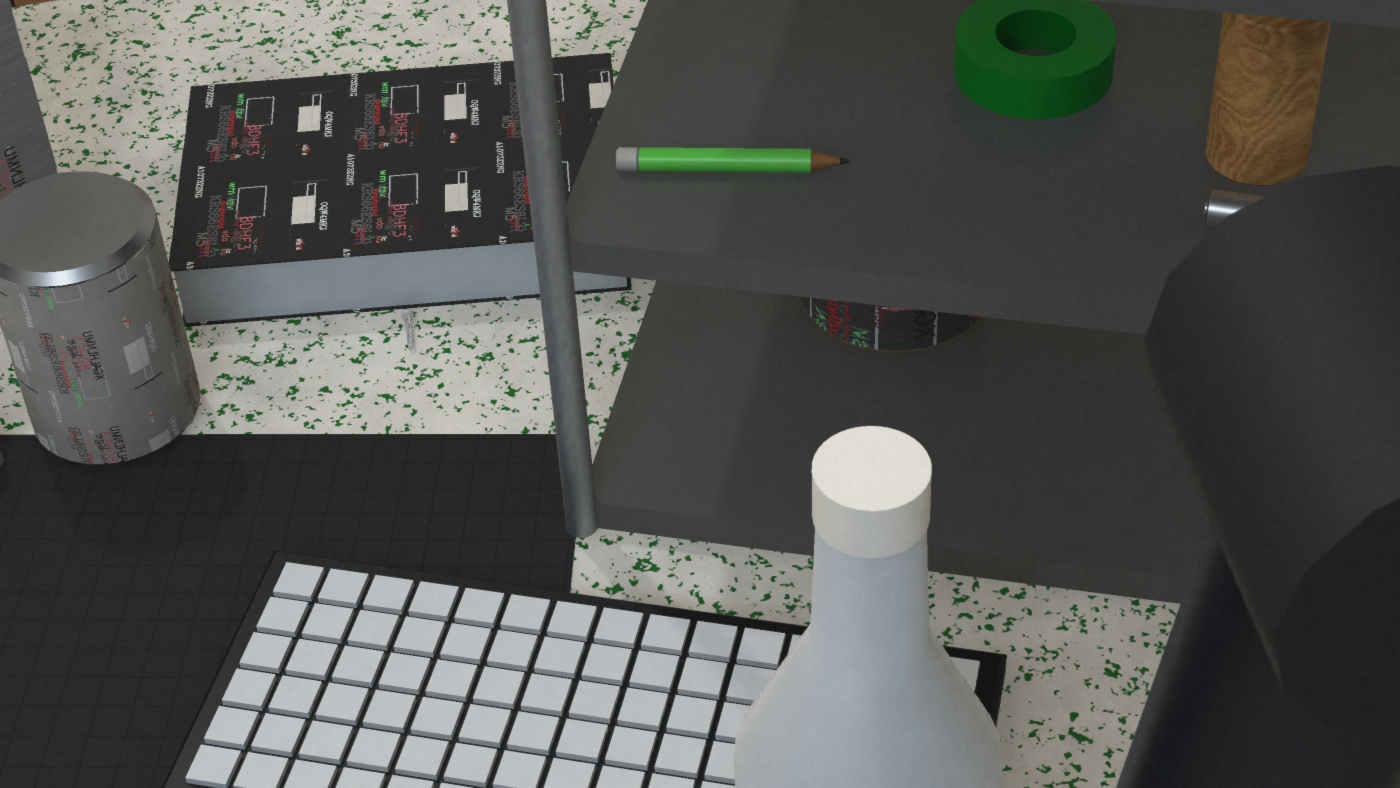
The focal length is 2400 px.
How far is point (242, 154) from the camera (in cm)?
114.6
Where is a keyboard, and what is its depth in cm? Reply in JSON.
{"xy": [482, 686], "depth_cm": 92.1}
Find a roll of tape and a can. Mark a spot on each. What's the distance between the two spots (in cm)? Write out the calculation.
Roll of tape: at (1034, 76), depth ≈ 92.8 cm
Can: at (94, 319), depth ≈ 98.2 cm
Gap across the image ≈ 38.9 cm
Depth gap = 98.2 - 92.8 = 5.4 cm
Straight-line distance = sqrt(gap across the image^2 + depth gap^2) = sqrt(38.9^2 + 5.4^2) = 39.3 cm
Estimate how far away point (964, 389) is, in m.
1.034
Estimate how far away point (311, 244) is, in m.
1.094
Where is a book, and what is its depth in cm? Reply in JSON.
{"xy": [369, 191], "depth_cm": 112.1}
